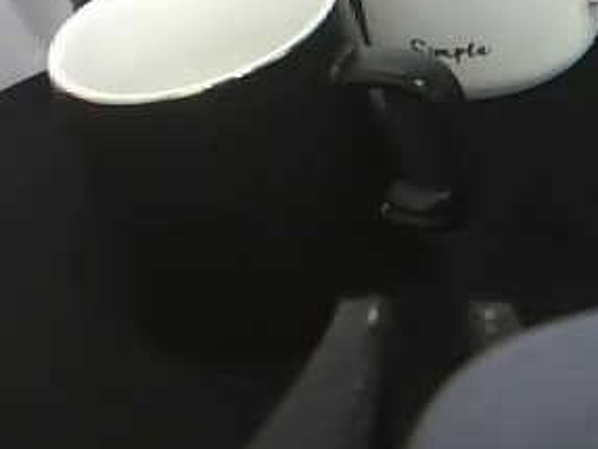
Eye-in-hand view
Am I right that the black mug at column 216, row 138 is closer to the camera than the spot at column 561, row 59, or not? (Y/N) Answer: Y
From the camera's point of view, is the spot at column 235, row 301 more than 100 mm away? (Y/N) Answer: Y
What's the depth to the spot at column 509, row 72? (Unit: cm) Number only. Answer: 34.5
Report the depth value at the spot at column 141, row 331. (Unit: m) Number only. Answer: 0.306
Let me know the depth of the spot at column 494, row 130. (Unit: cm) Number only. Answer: 33.5
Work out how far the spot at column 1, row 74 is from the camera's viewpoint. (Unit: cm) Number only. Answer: 45.0
